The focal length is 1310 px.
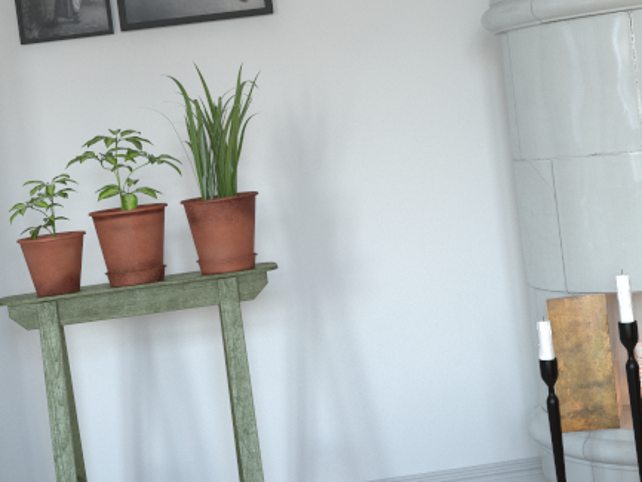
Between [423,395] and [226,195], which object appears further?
[423,395]

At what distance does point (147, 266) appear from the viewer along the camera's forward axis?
305 centimetres

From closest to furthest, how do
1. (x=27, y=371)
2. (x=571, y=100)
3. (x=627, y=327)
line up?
1. (x=627, y=327)
2. (x=571, y=100)
3. (x=27, y=371)

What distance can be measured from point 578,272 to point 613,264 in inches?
3.6

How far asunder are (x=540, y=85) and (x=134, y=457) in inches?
58.9

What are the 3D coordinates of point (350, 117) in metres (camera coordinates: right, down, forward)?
(0.08, -0.34, 3.61)

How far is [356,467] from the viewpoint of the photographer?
3689 mm

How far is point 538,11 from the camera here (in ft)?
9.84

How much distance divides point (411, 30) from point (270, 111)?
1.47 feet

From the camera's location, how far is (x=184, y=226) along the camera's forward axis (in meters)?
3.57

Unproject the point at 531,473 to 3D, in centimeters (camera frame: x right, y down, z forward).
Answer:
(59, 65, 372)

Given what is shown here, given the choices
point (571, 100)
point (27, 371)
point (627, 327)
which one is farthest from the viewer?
point (27, 371)

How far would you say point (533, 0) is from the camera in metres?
3.01

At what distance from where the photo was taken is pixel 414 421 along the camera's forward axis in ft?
12.1

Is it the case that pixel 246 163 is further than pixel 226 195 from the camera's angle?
Yes

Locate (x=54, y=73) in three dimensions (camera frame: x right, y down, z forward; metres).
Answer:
(-0.72, -0.45, 3.50)

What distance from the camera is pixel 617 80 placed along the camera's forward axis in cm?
295

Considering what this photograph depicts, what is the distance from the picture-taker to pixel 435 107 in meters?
3.64

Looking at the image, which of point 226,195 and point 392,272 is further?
point 392,272

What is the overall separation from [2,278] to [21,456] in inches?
19.3

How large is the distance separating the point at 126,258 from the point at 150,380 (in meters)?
0.65

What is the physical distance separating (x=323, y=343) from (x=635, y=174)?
107cm

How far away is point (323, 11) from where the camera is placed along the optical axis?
3.58m
